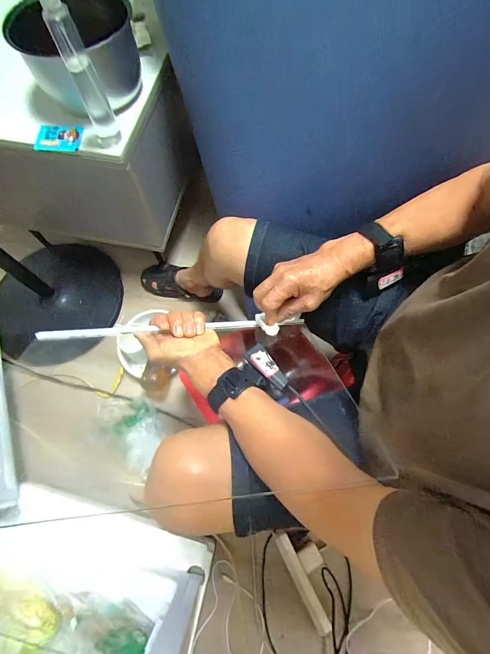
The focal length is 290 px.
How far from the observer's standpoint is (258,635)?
650 mm

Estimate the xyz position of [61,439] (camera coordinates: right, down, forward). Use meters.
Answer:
(-0.479, 0.291, 0.758)

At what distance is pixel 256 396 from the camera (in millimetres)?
350

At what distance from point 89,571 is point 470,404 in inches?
29.21

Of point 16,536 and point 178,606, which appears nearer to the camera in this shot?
point 178,606

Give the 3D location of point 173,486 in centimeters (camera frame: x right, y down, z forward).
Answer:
(-7.8, 17.3, 32.2)

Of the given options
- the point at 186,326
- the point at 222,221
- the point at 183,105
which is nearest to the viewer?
the point at 186,326

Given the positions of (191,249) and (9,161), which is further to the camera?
(191,249)

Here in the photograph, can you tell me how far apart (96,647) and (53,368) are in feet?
1.981

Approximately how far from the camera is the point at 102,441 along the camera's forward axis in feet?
2.329

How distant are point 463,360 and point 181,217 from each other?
0.800 meters

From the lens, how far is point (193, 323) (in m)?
0.419

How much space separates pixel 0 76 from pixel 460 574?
35.37 inches

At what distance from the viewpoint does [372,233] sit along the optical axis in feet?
1.314

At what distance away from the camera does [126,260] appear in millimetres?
949

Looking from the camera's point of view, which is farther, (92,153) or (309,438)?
(92,153)

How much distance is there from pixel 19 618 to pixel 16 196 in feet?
2.763

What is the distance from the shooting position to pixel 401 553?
18.7 cm

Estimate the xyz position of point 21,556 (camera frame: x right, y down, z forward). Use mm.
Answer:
(-459, 467, 600)

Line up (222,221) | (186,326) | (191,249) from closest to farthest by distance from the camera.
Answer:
(186,326)
(222,221)
(191,249)

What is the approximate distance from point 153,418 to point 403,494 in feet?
2.206

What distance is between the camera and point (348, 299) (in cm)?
46.7

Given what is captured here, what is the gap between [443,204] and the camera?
1.198ft
